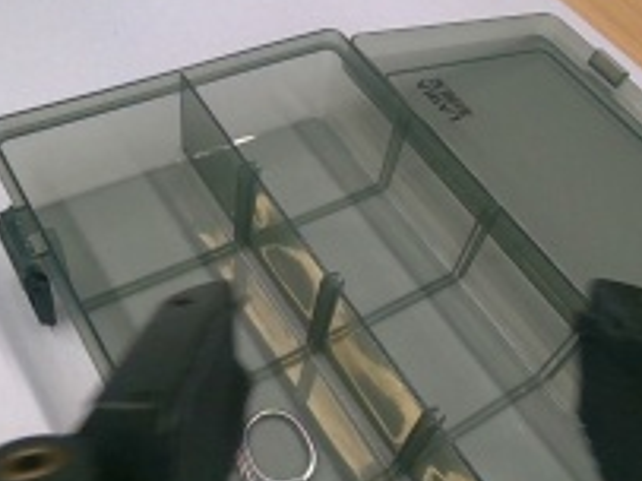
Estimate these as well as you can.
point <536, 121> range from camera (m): 0.297
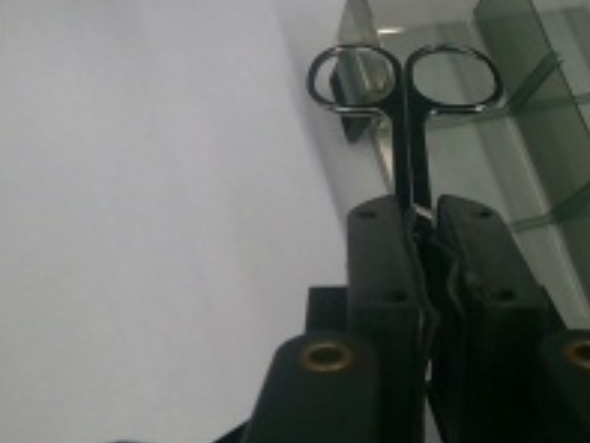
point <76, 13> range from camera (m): 0.249
